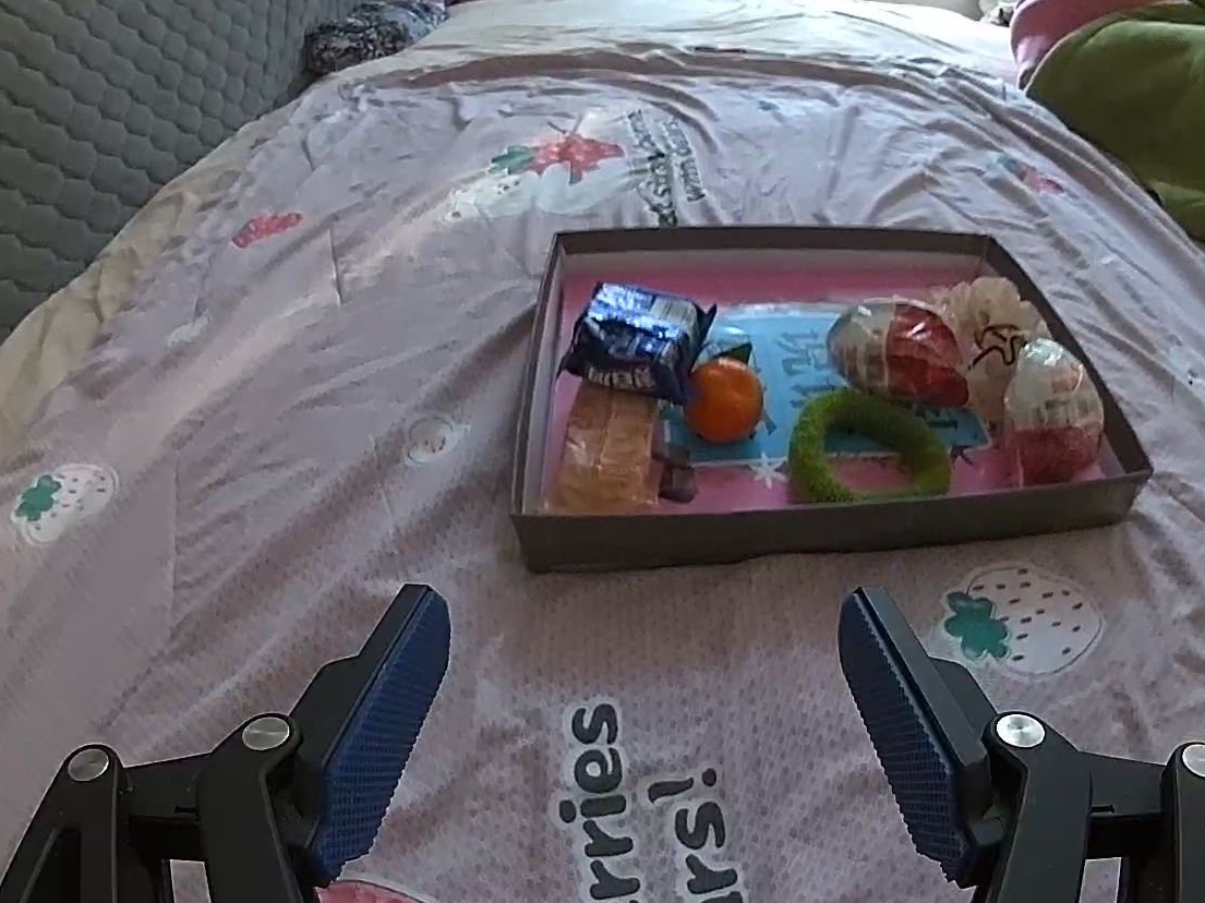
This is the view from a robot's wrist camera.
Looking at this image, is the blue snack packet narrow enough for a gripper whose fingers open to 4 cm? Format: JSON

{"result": false}

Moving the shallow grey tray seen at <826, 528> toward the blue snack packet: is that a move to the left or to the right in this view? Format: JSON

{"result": "left"}

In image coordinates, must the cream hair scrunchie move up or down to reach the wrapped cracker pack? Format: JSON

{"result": "down"}

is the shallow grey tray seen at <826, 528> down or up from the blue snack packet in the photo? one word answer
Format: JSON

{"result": "down"}

